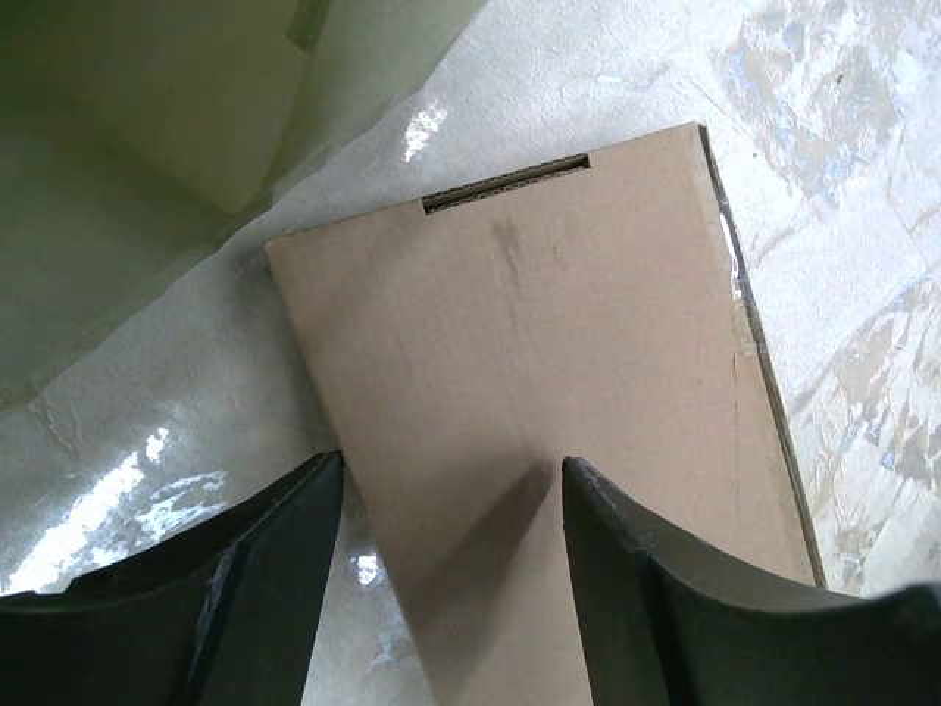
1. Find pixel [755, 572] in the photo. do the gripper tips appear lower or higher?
higher
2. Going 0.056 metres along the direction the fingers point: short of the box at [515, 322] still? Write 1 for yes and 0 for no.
0
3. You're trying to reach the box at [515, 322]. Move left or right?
right
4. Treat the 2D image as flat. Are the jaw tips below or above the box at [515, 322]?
below
